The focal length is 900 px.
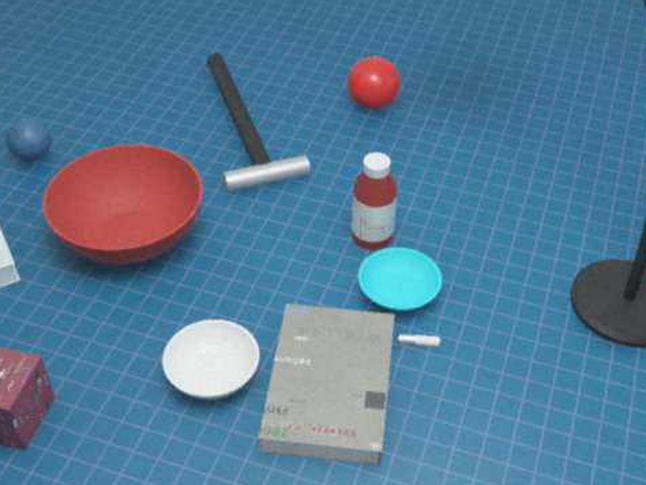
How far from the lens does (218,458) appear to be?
896mm

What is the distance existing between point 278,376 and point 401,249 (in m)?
0.233

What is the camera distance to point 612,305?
1.017 meters

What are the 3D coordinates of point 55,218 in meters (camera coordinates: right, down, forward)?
(-0.316, -0.028, 1.071)

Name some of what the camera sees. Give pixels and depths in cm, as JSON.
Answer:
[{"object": "ball", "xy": [29, 139], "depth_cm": 117.5}, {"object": "hammer", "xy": [251, 139], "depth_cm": 121.1}, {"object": "bowl", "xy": [210, 358], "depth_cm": 97.8}]

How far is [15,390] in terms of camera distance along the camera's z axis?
865 mm

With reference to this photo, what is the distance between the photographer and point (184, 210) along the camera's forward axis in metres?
1.116

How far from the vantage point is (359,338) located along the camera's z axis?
3.194ft

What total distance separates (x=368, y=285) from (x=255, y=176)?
0.226 meters

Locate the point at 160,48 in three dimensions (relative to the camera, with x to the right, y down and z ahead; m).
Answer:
(-0.253, -0.301, 1.409)

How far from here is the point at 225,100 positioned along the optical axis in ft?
4.218

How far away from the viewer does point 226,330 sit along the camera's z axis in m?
0.985

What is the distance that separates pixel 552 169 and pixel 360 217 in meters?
0.308

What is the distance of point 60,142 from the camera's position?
1.244 m

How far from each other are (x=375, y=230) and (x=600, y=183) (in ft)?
1.091
